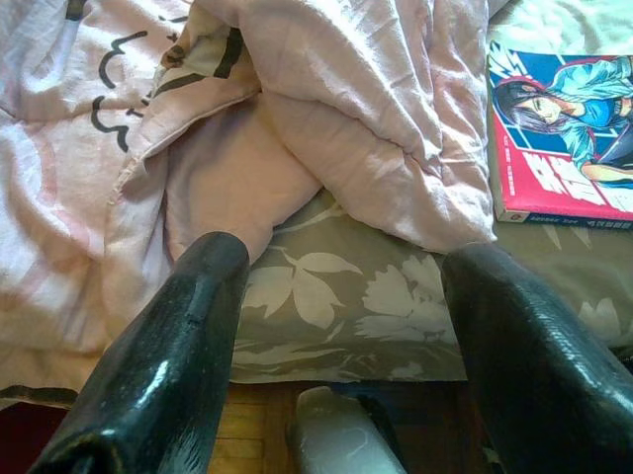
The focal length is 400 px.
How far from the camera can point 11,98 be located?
0.816 feet

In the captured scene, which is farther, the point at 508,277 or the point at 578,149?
the point at 578,149

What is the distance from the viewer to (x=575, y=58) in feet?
0.980

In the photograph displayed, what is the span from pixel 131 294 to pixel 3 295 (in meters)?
0.076

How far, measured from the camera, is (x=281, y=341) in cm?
30.1

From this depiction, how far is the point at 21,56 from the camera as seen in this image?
0.839 ft

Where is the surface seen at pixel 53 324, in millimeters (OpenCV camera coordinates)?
(-151, 46, 227)

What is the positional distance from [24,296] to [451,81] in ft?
0.928

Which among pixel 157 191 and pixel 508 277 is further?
pixel 157 191

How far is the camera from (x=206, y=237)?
9.7 centimetres

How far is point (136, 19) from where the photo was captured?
0.283 meters

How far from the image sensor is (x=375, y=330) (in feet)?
0.924

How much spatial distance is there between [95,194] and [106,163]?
2.1 cm

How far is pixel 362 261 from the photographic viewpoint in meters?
0.254

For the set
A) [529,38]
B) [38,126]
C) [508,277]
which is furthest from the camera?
[529,38]

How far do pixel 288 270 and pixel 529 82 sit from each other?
0.738 feet

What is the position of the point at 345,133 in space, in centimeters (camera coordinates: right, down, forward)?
(1.5, -5.9, 21.7)

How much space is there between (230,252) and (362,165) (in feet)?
0.485

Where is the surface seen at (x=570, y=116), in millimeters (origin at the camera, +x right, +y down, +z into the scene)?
(181, -91, 280)

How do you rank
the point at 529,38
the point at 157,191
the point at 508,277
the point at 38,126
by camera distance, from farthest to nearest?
the point at 529,38
the point at 38,126
the point at 157,191
the point at 508,277

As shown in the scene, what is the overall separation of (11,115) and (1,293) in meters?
0.114

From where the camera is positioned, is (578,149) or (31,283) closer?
(31,283)

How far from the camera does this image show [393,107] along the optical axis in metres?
0.214
